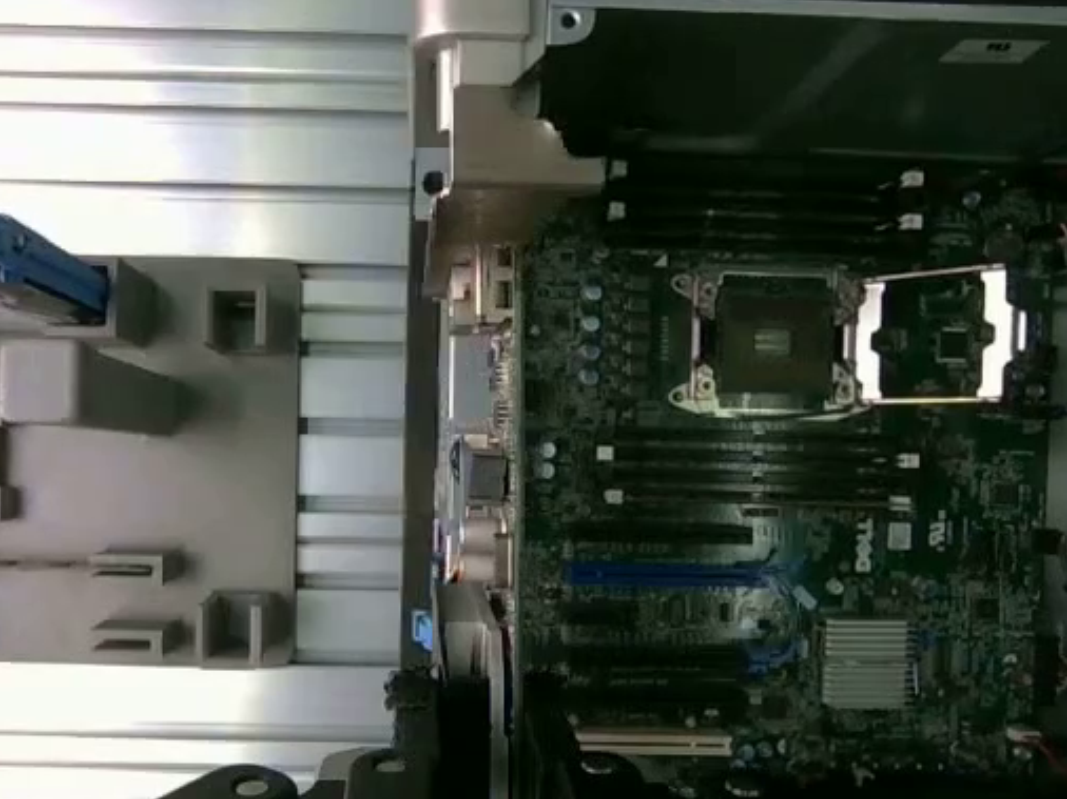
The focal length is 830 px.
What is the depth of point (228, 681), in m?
0.428
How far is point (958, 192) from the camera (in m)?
0.409
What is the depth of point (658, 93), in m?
0.345
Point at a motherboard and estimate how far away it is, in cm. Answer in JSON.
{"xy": [781, 399], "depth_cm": 40.9}
